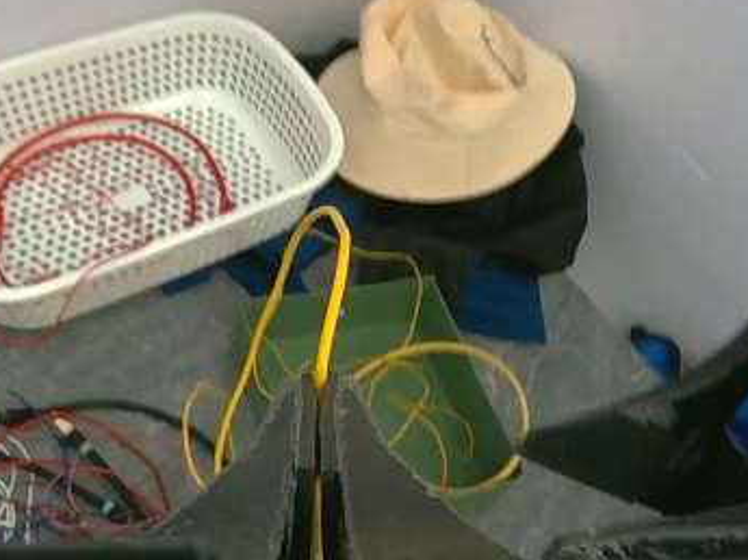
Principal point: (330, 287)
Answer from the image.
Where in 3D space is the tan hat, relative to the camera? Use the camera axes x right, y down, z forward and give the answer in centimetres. (10.9, -16.5, 76.9)
